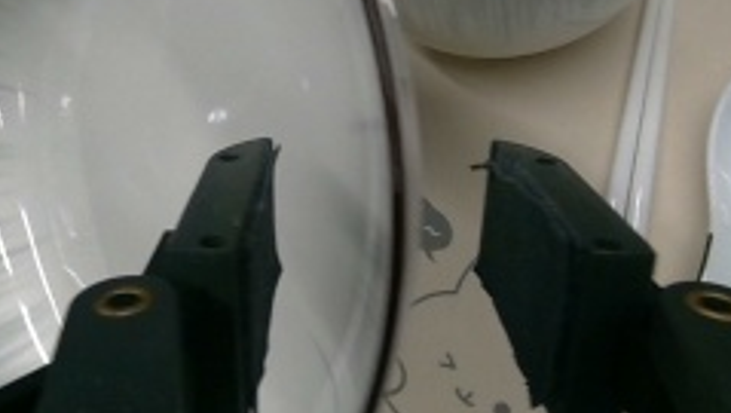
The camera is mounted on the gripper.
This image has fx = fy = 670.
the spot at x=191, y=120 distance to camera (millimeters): 179
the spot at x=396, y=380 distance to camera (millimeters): 200
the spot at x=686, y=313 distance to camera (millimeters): 71
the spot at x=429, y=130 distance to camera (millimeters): 244
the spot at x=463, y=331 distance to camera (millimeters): 203
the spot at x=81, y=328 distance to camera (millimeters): 65
